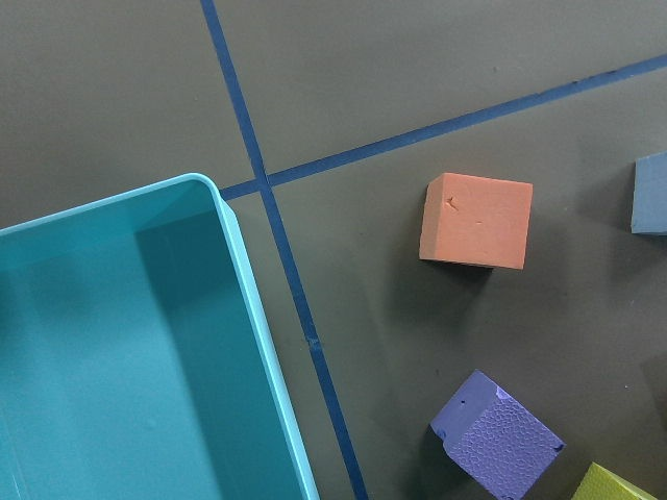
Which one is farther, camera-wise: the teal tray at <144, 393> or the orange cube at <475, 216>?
The teal tray

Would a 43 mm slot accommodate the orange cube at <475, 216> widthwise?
Nope

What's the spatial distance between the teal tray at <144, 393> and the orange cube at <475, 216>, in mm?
287 mm

